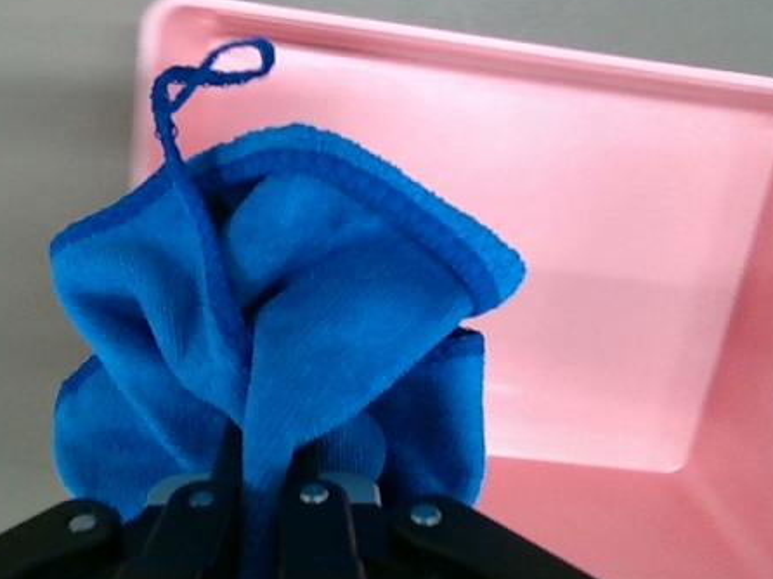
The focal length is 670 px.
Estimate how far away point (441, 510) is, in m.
0.11
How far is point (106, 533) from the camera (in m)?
0.11
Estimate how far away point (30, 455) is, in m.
0.37
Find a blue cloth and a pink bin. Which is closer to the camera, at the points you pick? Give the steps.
Blue cloth: pixel (276, 286), depth ≈ 14.1 cm
Pink bin: pixel (678, 352), depth ≈ 36.5 cm
Compare the depths: 14.1 < 36.5
Answer: blue cloth
